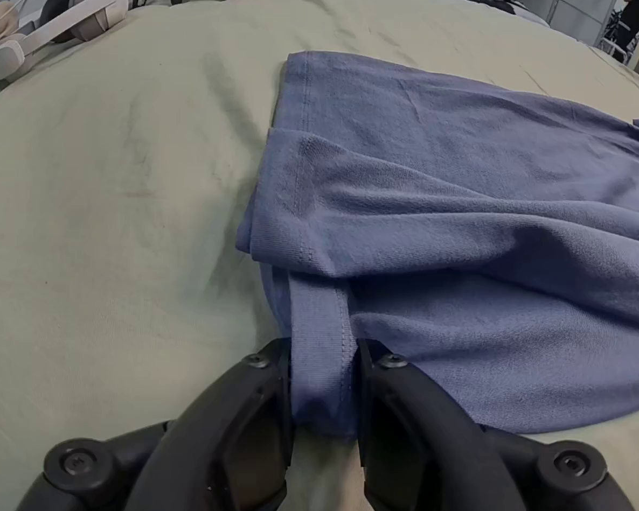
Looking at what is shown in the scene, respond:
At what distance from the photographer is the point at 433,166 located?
158 mm

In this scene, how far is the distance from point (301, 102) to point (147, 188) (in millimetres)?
111

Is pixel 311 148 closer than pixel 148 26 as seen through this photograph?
Yes

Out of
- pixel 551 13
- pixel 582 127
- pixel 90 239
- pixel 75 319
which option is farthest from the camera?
pixel 551 13

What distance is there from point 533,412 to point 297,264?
4.39 inches

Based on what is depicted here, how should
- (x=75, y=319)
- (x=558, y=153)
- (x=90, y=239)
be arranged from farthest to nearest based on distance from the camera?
(x=558, y=153) → (x=90, y=239) → (x=75, y=319)

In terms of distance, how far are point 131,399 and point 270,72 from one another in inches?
9.23

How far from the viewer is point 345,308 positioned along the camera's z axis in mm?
106

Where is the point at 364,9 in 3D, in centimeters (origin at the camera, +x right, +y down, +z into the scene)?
(6.7, -36.2, 34.9)

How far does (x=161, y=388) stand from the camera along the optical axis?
96 mm

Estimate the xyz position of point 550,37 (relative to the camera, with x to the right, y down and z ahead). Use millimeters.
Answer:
(589, -524, 480)

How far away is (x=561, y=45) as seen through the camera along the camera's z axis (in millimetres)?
448

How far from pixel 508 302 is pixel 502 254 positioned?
0.02m

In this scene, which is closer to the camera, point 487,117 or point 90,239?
point 90,239

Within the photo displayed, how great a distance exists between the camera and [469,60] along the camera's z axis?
0.27 metres

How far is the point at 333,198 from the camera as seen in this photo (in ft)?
0.41

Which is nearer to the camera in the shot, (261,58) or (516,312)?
(516,312)

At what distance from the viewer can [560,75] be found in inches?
12.05

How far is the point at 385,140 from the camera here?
16.7 centimetres

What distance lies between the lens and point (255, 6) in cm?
33.7

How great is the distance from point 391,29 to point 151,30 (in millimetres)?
313

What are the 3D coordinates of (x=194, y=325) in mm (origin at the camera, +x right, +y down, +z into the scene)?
(-47, 28, 109)

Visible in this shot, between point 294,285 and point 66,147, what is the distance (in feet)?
0.64
